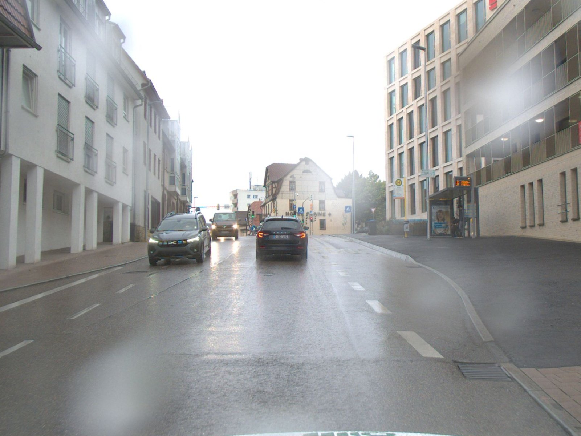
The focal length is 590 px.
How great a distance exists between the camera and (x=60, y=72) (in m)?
21.5

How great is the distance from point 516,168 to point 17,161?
24431 millimetres

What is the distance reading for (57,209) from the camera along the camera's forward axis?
26.3 metres

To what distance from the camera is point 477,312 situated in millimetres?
9612

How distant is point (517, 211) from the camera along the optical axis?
31302 mm

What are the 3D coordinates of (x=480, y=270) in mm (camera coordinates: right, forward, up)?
(5298, 16105, -1396)

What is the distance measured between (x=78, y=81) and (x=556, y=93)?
69.2 feet

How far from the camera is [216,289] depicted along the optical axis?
12.2 m

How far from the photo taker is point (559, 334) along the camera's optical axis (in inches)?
297

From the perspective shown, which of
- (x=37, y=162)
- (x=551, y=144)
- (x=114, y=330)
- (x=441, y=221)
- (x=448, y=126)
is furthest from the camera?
(x=448, y=126)

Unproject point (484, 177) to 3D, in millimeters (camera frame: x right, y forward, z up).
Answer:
(12212, 36398, 2422)

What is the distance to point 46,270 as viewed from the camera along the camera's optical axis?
1773 cm

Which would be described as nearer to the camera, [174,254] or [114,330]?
[114,330]

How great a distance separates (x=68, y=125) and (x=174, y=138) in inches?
985

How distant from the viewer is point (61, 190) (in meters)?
26.2

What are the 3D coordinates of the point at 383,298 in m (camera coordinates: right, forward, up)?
(1.78, 11.14, -1.46)

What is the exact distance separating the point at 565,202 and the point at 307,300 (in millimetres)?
20154

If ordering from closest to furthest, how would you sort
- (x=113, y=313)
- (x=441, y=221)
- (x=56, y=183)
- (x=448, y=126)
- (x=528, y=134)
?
(x=113, y=313)
(x=56, y=183)
(x=528, y=134)
(x=441, y=221)
(x=448, y=126)

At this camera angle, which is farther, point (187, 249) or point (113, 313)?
point (187, 249)

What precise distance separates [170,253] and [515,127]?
21114 millimetres

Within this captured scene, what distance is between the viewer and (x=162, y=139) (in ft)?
143

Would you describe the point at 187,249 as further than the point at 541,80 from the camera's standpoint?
No

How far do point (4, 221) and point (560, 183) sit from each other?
75.9 ft
